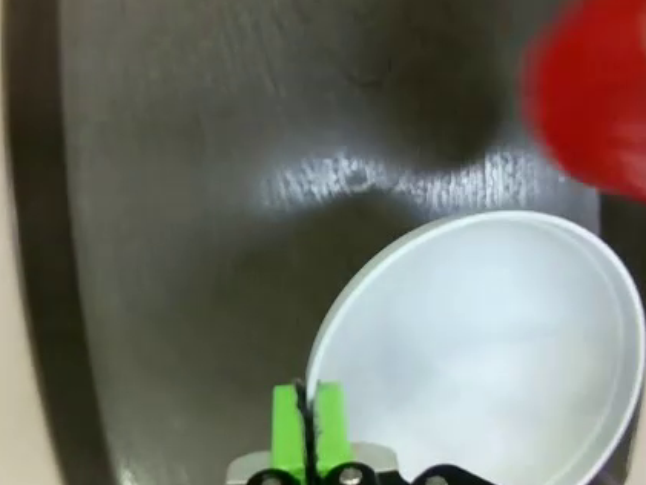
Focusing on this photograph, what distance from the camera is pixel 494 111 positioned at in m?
0.241

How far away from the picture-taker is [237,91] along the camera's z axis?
22.5 cm

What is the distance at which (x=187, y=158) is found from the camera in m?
0.227

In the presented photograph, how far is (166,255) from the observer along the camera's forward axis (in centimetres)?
23.2

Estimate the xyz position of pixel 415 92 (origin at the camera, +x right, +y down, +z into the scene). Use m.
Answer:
(0.041, -0.065, 0.235)

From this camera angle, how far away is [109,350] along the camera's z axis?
0.235 metres

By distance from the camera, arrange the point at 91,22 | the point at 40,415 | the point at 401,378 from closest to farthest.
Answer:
the point at 401,378, the point at 91,22, the point at 40,415

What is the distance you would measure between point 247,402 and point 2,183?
5.85 inches

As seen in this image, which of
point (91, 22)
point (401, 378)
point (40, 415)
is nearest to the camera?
point (401, 378)

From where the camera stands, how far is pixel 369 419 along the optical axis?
162 millimetres

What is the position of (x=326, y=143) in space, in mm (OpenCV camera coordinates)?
(1, -42, 233)

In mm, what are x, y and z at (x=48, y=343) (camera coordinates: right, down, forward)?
(-116, 45, 215)

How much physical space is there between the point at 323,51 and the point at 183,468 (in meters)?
0.203

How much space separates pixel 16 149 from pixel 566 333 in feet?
0.698

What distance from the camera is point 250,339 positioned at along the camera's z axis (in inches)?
9.51

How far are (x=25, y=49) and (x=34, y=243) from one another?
81mm

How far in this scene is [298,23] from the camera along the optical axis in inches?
8.83

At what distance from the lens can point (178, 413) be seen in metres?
0.243

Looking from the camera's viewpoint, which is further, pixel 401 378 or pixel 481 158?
pixel 481 158

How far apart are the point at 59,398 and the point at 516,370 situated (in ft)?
0.607

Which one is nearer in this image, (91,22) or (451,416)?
(451,416)

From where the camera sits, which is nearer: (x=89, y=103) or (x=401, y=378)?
(x=401, y=378)

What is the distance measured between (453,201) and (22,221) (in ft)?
0.608
